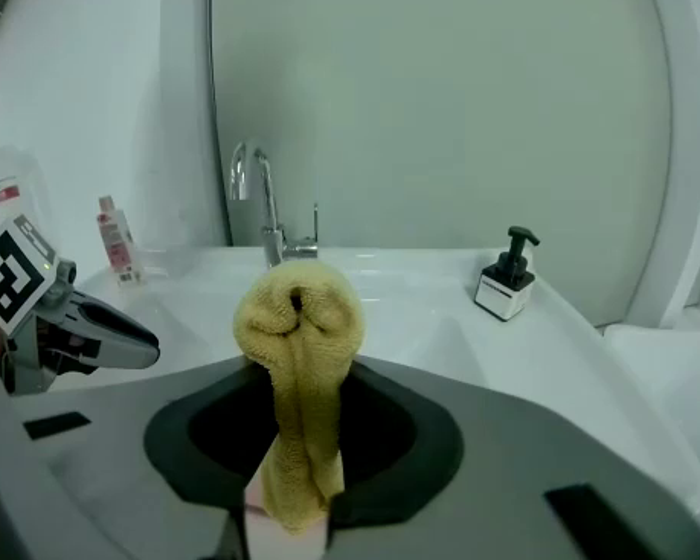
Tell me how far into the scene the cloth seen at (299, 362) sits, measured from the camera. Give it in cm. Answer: Approximately 8.7 centimetres.
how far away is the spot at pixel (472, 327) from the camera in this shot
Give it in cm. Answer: Approximately 35.1 centimetres.
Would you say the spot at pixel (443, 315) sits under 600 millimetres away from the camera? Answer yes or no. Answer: Yes.
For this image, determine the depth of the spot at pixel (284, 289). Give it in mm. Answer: Approximately 80 millimetres.
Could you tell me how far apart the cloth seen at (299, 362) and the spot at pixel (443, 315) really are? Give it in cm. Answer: Approximately 34.5 centimetres.
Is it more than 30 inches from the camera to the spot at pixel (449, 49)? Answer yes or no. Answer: No.
